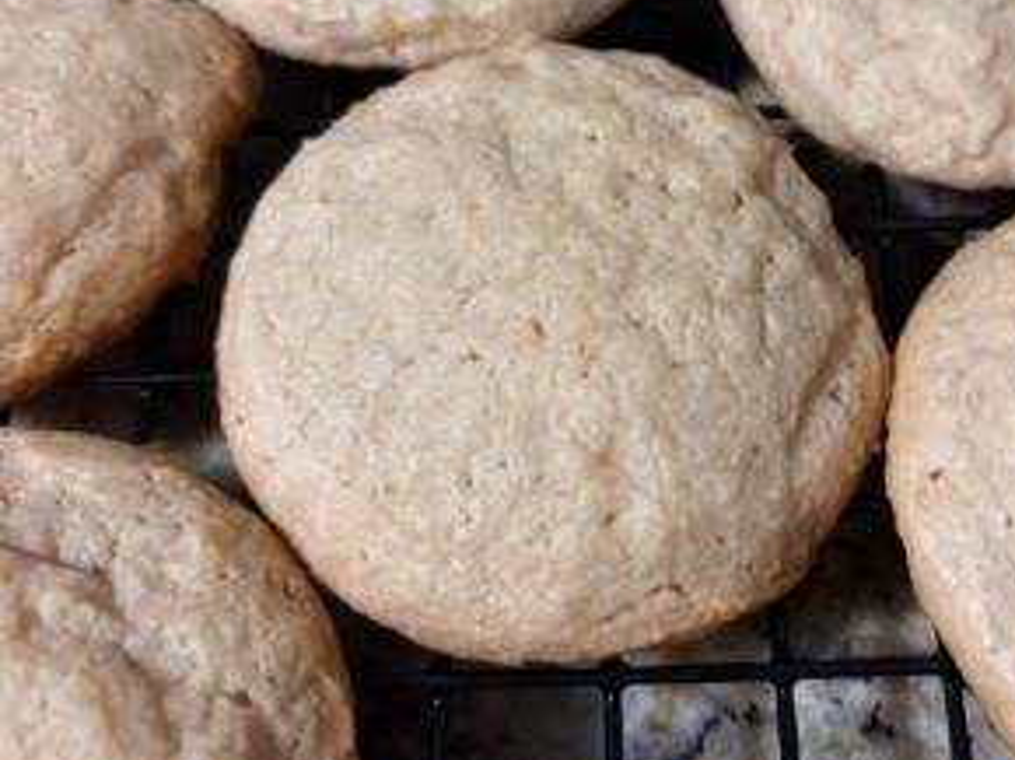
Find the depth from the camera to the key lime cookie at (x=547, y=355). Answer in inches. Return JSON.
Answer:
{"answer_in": 10.8}
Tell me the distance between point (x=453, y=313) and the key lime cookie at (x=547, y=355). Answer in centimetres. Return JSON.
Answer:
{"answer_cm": 1.1}
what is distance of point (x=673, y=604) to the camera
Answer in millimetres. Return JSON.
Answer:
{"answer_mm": 272}
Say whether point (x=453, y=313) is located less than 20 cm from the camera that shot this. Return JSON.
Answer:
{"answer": false}
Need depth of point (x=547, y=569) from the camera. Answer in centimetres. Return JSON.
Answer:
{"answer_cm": 26.9}
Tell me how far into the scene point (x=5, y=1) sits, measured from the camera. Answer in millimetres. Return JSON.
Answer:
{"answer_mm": 304}
